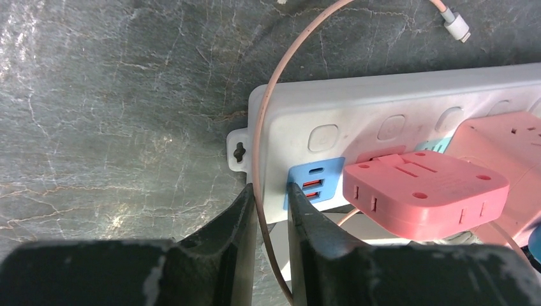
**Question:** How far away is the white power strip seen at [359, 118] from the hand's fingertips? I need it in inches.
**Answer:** approximately 2.3 inches

